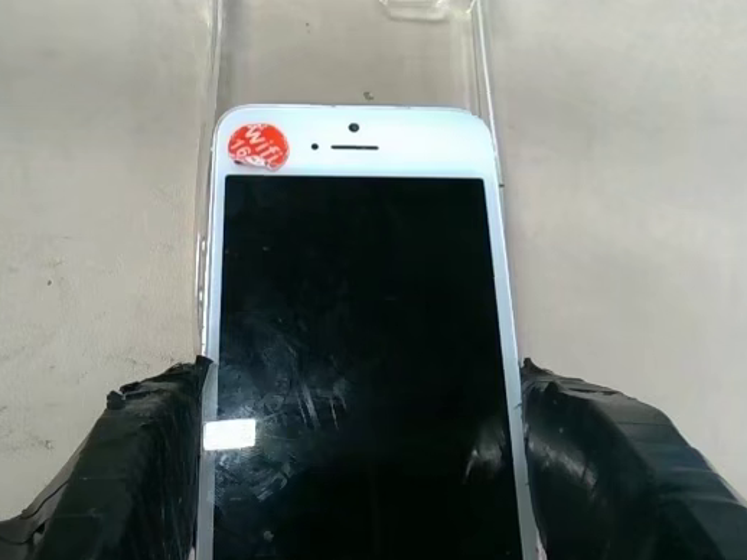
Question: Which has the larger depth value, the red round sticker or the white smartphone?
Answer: The red round sticker.

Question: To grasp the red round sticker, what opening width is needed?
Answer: It measures about 1.2 cm.

